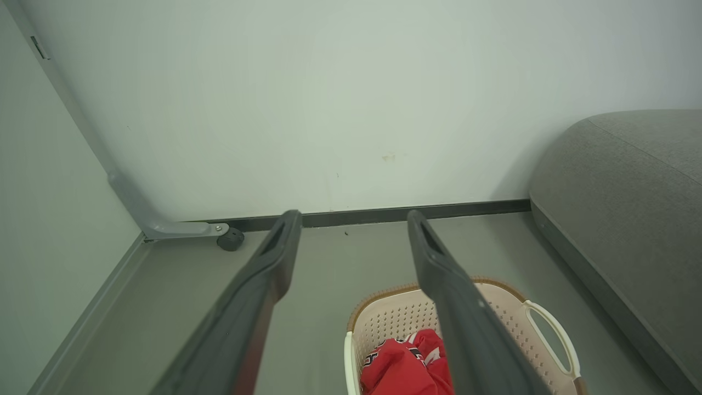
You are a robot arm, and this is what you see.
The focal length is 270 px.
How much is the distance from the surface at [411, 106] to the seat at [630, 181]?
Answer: 0.412 meters
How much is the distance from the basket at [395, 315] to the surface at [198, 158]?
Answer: 0.539 meters
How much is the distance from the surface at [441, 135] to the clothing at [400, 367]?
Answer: 0.486 meters
